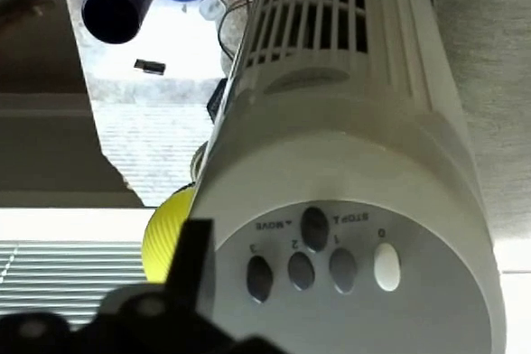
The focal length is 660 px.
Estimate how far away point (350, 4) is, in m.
0.373
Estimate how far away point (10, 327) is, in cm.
10.5
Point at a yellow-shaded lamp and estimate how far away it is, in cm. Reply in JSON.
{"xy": [163, 228], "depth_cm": 76.3}
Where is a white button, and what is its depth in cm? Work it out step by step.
Position in the image: (388, 270)
Opposite edges: (387, 243), (387, 291)
Size in the image = 291 − 243 = 48 px
Real size ≈ 1.9 cm
Depth = focal length × real size / size in the image = 660 × 1.9 / 48 = 26.1 cm
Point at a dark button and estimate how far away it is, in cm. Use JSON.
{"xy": [316, 228], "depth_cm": 26.9}
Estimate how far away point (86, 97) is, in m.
1.682
